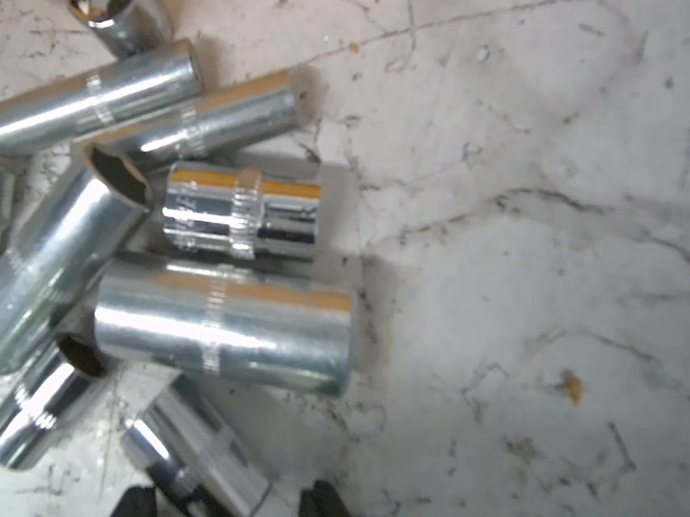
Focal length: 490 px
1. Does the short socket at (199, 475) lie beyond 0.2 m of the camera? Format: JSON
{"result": false}
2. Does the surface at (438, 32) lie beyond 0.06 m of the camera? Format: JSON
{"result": true}
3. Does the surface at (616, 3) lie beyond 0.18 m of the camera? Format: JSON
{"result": false}
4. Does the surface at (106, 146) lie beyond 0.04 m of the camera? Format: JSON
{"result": true}
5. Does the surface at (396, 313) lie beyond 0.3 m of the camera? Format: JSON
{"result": false}
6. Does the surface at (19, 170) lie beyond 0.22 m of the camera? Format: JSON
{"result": false}
